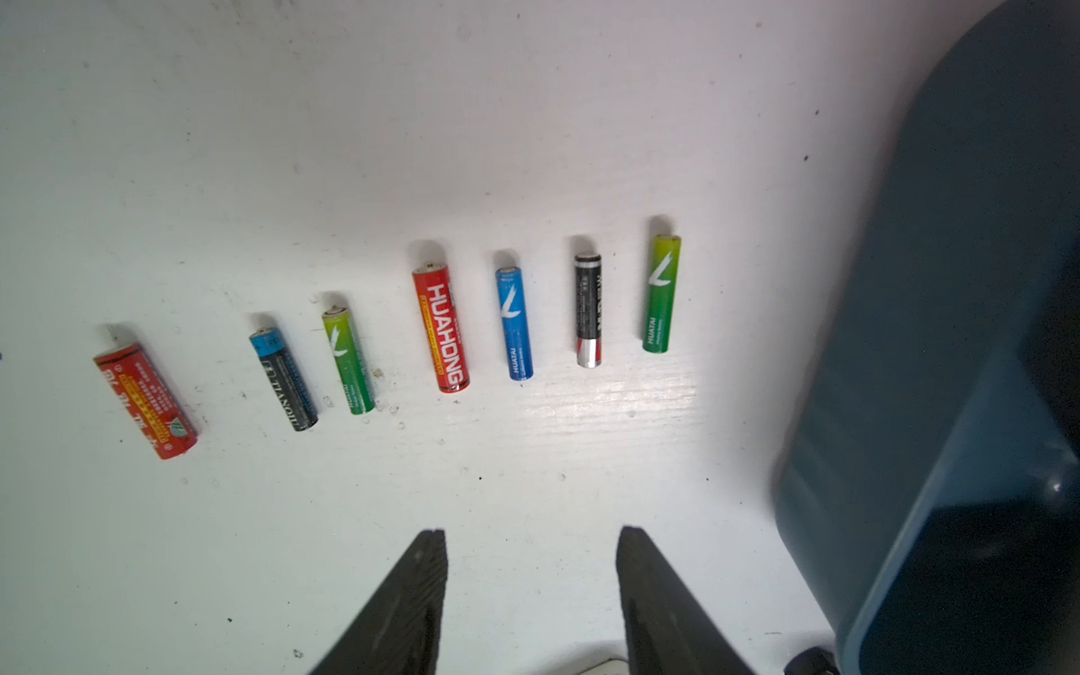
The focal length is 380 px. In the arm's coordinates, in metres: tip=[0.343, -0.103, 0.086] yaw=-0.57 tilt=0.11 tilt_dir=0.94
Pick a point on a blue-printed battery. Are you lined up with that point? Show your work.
Blue-printed battery: at (508, 277)
Where the gripper would land: (535, 390)
Offset right in the image ≈ -0.009 m
Offset up in the image ≈ 0.050 m
Image right, in the arm's axes = (cos(yaw), sin(yaw)) = (cos(-0.57), sin(-0.57)) = (0.842, -0.540)
Image up, in the arm's axes = (-sin(yaw), cos(yaw)) = (0.540, 0.842)
Move = offset right × image right + offset up × image up = -0.009 × (0.842, -0.540) + 0.050 × (0.540, 0.842) = (0.019, 0.047) m
New position = tip + move = (0.343, -0.103) + (0.019, 0.047) = (0.362, -0.056) m
Length of the move = √(0.019² + 0.047²) = 0.051 m
Lined up (within 0.02 m)? 0.051 ≥ 0.02, so no
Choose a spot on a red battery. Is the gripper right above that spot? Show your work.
Red battery: at (125, 367)
Where the gripper would land: (535, 390)
Offset right in the image ≈ -0.164 m
Offset up in the image ≈ 0.017 m
Image right, in the arm's axes = (cos(yaw), sin(yaw)) = (cos(-0.57), sin(-0.57)) = (0.842, -0.540)
Image up, in the arm's axes = (-sin(yaw), cos(yaw)) = (0.540, 0.842)
Move = offset right × image right + offset up × image up = -0.164 × (0.842, -0.540) + 0.017 × (0.540, 0.842) = (-0.129, 0.103) m
New position = tip + move = (0.343, -0.103) + (-0.129, 0.103) = (0.214, 0.000) m
Length of the move = √((-0.129)² + 0.103²) = 0.165 m
Lined up (within 0.02 m)? 0.165 ≥ 0.02, so no
